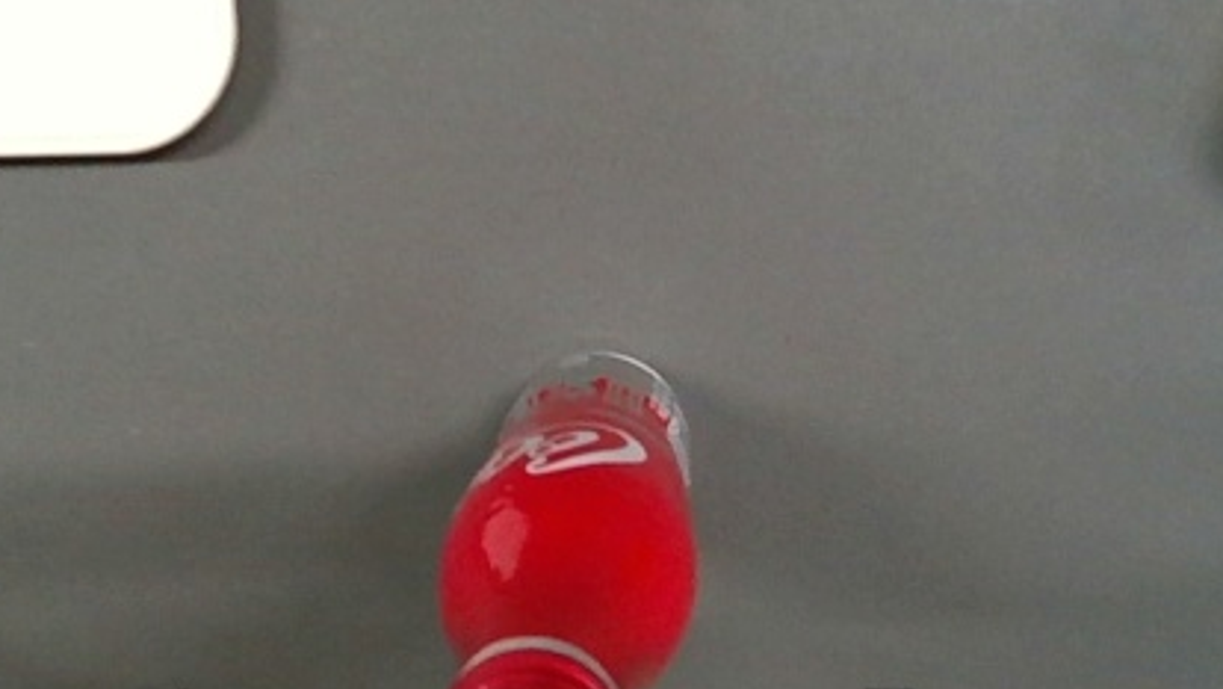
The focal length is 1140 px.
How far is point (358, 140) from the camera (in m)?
0.323
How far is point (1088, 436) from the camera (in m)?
0.330
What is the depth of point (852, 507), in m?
0.336
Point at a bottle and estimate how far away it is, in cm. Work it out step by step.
Position in the image: (568, 551)
Edge pixels: (441, 606), (683, 623)
Apparent size = √((683 − 441)² + (623 − 606)²) = 243 px
Real size ≈ 4.6 cm
Depth = focal length × real size / apparent size = 1140 × 4.6 / 243 = 21.6 cm
